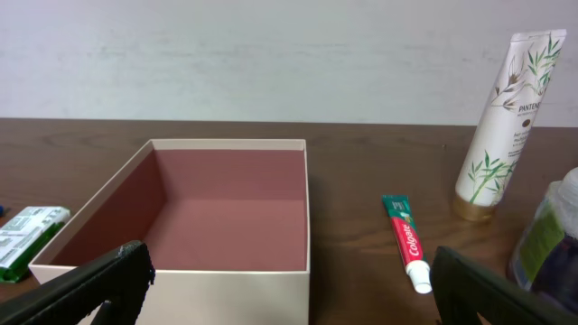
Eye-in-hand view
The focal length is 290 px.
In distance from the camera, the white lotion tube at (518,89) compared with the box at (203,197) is closer.
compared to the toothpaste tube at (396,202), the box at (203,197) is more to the left in this shot.
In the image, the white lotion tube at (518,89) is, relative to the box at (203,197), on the right.
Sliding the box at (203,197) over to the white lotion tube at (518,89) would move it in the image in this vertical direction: up.
